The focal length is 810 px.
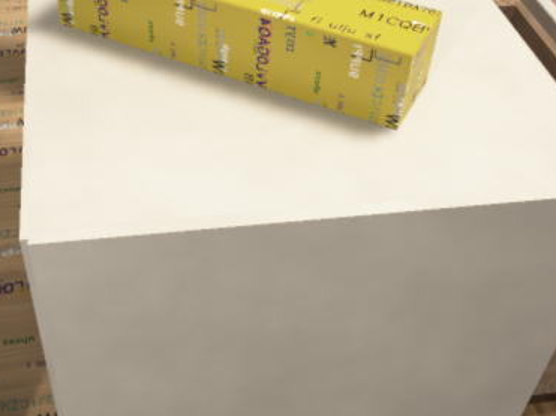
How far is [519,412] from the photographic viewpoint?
48.5 cm

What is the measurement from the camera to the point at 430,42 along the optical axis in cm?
39.1

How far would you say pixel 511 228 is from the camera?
0.368 metres

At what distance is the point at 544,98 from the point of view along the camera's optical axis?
0.418 meters

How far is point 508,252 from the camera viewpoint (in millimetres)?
380

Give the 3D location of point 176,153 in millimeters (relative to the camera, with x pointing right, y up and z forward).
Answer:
(-46, 25, 366)

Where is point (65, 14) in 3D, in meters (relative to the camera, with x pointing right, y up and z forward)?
(-0.115, 0.105, 0.434)

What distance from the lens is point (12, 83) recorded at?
2.846ft

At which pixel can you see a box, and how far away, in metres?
(249, 21), 0.387 metres

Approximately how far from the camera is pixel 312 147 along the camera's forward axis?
1.233 feet

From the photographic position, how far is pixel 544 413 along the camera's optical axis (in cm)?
51.9
